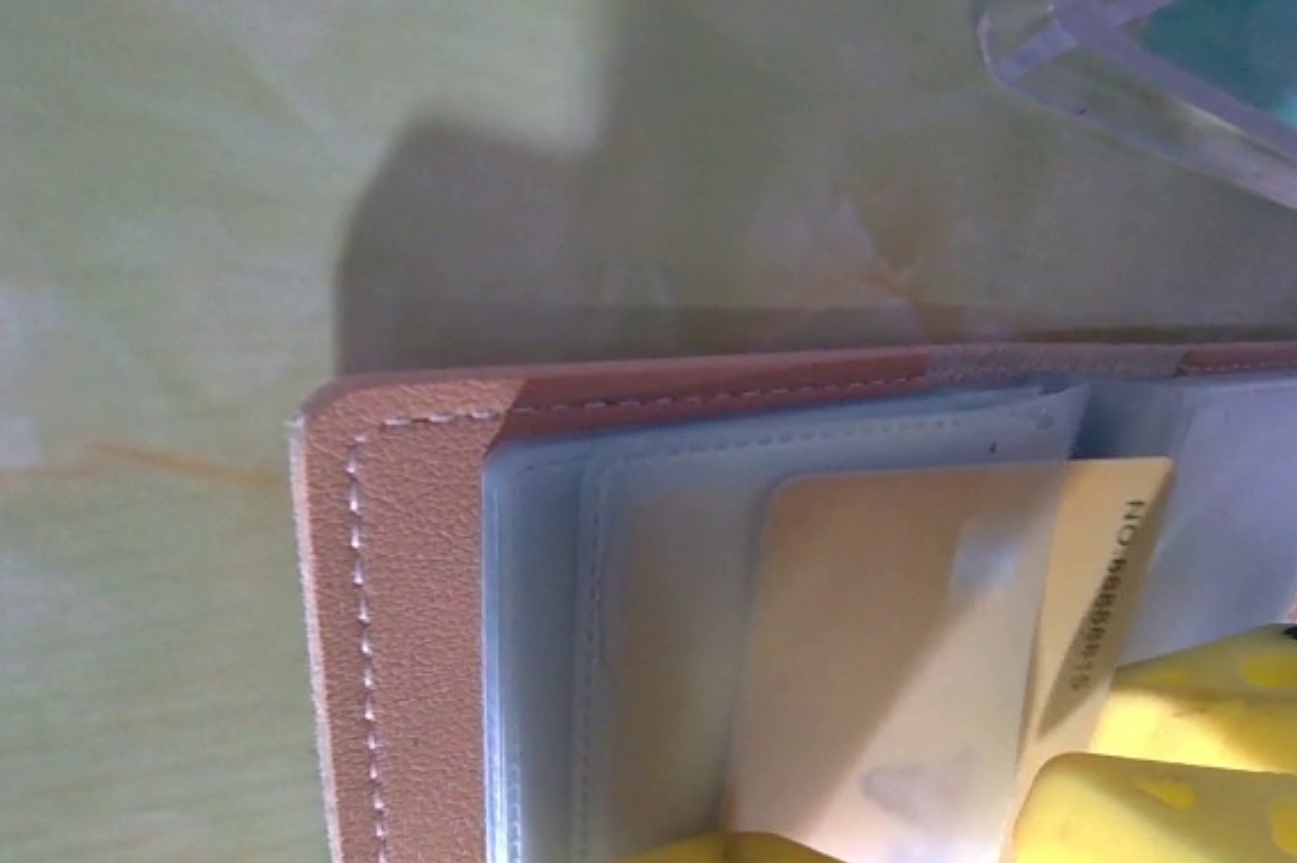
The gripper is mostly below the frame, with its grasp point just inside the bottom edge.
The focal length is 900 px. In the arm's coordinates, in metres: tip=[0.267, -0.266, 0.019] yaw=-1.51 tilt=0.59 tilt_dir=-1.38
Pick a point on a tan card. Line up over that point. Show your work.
Tan card: at (1113, 501)
Going straight down, the gripper lands at: (729, 825)
Gap right in the image ~ 0.050 m
Gap up in the image ~ 0.028 m
Image right, in the arm's axes = (cos(yaw), sin(yaw)) = (cos(-1.51), sin(-1.51)) = (0.061, -0.998)
Image up, in the arm's axes = (-sin(yaw), cos(yaw)) = (0.998, 0.061)
Move = gap right * image right + gap up * image up = 0.050 * (0.061, -0.998) + 0.028 * (0.998, 0.061) = (0.031, -0.048) m
New position = tip + move = (0.267, -0.266) + (0.031, -0.048) = (0.298, -0.314) m
Length of the move = sqrt(0.031**2 + (-0.048)**2) = 0.057 m
Lined up to begin with (within 0.02 m)? 0.057 >= 0.02, so no
